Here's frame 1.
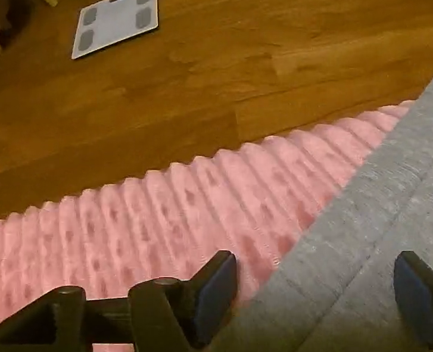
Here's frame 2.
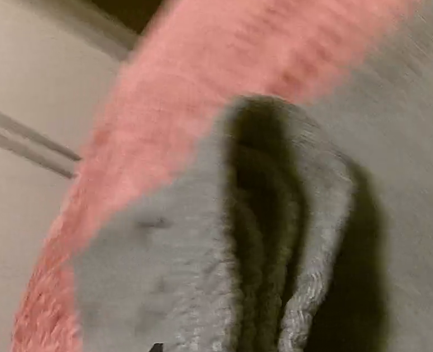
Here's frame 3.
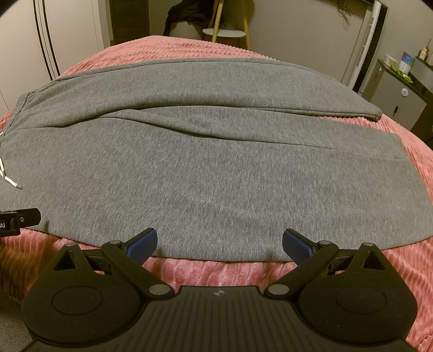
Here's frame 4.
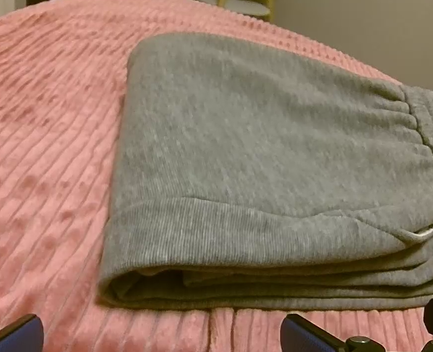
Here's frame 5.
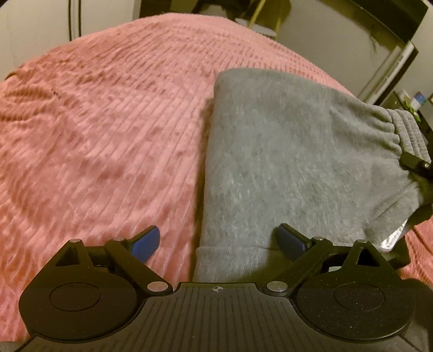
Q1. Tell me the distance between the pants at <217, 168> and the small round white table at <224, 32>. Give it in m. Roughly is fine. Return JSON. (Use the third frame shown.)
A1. {"estimate_m": 1.81}

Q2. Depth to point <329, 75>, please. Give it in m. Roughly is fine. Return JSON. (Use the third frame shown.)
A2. {"estimate_m": 1.49}

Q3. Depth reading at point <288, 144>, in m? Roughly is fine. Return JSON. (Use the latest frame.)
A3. {"estimate_m": 0.18}

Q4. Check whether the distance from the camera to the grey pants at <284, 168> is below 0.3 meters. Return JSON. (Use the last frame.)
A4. {"estimate": true}

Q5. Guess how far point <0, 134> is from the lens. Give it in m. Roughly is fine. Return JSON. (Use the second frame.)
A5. {"estimate_m": 1.28}

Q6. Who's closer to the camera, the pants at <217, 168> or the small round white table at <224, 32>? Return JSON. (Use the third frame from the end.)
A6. {"estimate": "pants"}

